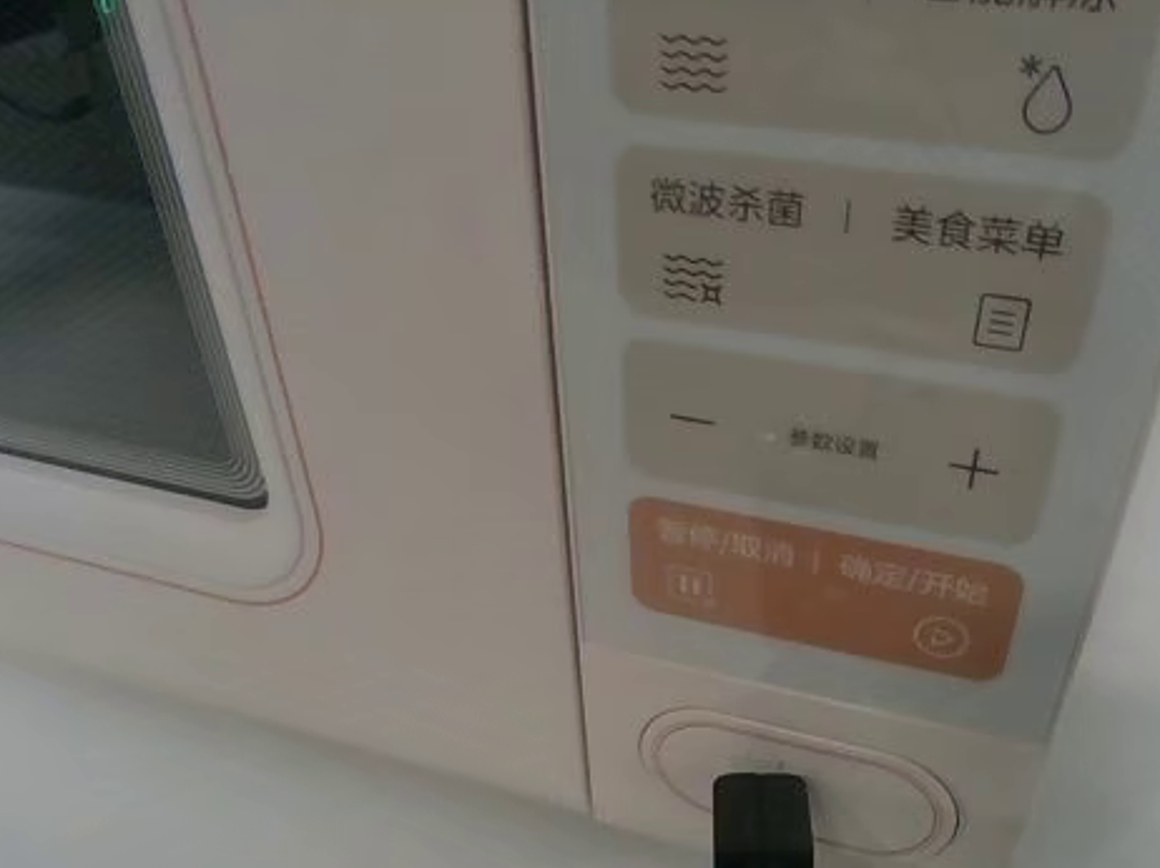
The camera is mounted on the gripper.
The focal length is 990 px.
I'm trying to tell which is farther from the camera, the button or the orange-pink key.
the button

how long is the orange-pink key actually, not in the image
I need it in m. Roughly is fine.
about 0.06 meters

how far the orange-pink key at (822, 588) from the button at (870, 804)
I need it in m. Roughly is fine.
about 0.05 meters

